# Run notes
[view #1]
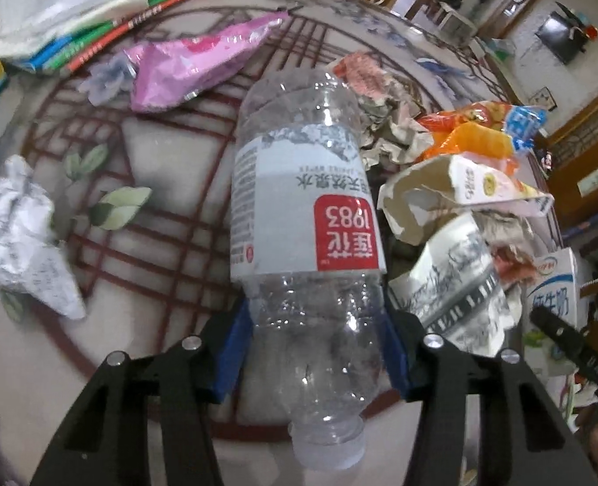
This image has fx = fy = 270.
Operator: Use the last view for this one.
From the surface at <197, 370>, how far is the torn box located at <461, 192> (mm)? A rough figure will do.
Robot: ~141 millimeters
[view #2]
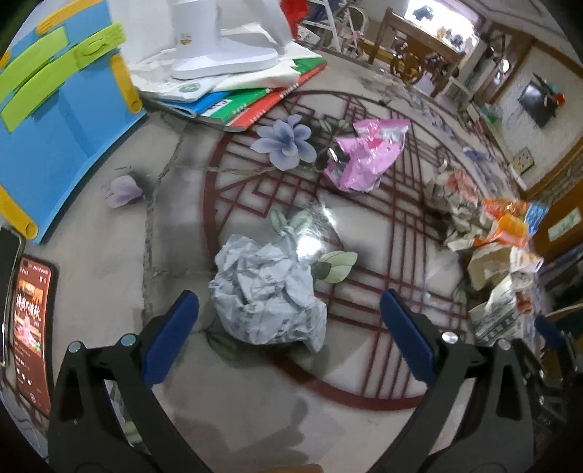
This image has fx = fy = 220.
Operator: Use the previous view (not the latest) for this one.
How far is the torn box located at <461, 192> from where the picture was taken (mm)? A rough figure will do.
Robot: It's about 122 millimeters away.
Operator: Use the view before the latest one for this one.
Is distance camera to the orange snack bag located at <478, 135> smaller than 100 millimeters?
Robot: No
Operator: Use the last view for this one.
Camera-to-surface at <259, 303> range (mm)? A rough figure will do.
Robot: I'd say 106 millimeters.
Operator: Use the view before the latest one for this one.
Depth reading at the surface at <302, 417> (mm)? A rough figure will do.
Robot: 83 millimeters.
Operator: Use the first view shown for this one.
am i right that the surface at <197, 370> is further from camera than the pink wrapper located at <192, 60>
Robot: No
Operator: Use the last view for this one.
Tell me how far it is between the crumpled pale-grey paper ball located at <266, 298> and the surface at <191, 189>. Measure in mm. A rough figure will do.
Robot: The distance is about 125 millimeters.
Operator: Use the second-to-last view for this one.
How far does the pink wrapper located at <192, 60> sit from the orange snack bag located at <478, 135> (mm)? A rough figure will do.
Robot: 225 millimeters
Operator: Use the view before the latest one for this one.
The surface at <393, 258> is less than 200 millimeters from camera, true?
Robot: Yes
